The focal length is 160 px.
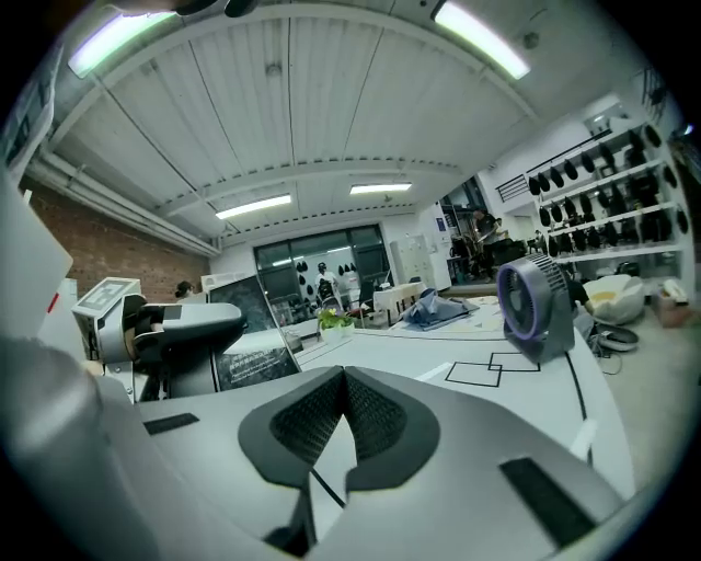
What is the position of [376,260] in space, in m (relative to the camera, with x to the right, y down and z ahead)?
(0.887, -0.767, 4.714)

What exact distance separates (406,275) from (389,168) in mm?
2487

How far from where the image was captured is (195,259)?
286.5cm

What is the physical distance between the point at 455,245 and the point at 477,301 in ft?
16.127

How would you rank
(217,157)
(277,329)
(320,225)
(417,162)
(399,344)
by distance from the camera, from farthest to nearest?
(320,225)
(417,162)
(217,157)
(399,344)
(277,329)

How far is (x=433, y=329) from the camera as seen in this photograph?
0.854 meters

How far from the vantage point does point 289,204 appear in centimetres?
316.5

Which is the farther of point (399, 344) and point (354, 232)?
point (354, 232)

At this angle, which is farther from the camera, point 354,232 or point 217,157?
point 354,232

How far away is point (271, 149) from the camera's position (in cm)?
165.7

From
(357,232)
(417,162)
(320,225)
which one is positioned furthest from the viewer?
(357,232)

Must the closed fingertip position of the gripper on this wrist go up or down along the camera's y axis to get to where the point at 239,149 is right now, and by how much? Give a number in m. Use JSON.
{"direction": "up", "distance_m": 1.728}

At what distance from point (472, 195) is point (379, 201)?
14.173 feet

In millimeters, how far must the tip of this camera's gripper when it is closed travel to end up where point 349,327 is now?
606

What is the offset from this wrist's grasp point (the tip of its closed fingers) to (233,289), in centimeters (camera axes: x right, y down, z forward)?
(-14.6, -4.9, 9.5)

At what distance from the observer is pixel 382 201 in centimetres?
406.2

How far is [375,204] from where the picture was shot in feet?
13.689

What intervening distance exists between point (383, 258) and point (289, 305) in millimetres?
2958

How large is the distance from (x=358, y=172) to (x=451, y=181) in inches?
99.93

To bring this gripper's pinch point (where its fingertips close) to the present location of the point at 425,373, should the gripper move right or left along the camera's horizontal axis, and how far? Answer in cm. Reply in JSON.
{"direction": "right", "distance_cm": 17.5}

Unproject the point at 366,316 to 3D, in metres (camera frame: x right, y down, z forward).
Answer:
(0.475, 0.676, 3.740)

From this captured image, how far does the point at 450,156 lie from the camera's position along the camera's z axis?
2.354m

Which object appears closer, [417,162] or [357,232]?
[417,162]

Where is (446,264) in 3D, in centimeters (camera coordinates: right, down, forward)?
(304.5, -66.9, 453.5)

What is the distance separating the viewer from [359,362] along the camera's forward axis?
1.466 ft

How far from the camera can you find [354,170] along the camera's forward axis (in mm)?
2299

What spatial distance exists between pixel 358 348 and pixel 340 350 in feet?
0.234
